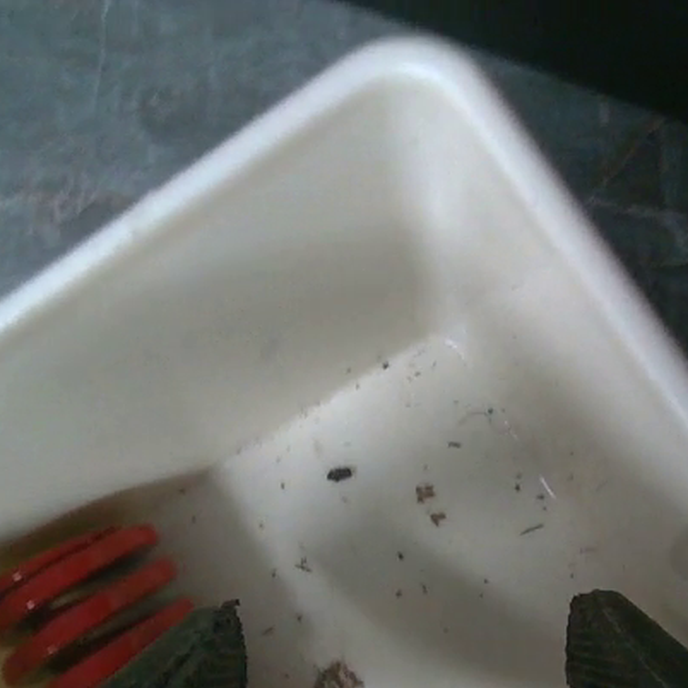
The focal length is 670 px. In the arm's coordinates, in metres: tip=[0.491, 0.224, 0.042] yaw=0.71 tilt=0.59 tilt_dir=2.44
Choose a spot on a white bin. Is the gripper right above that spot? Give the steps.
White bin: pixel (497, 385)
Where the gripper would land: (405, 603)
Offset right in the image ≈ 0.016 m
Offset up in the image ≈ 0.039 m
Image right, in the arm's axes = (cos(yaw), sin(yaw)) = (cos(0.71), sin(0.71)) = (0.758, 0.652)
Image up, in the arm's axes = (-sin(yaw), cos(yaw)) = (-0.652, 0.758)
Move = offset right × image right + offset up × image up = 0.016 × (0.758, 0.652) + 0.039 × (-0.652, 0.758) = (-0.013, 0.040) m
Target = tip + move = (0.491, 0.224) + (-0.013, 0.040) = (0.478, 0.264) m
Distance to move = √((-0.013)² + 0.040²) = 0.042 m
Lined up (within 0.02 m)? 0.042 ≥ 0.02, so no
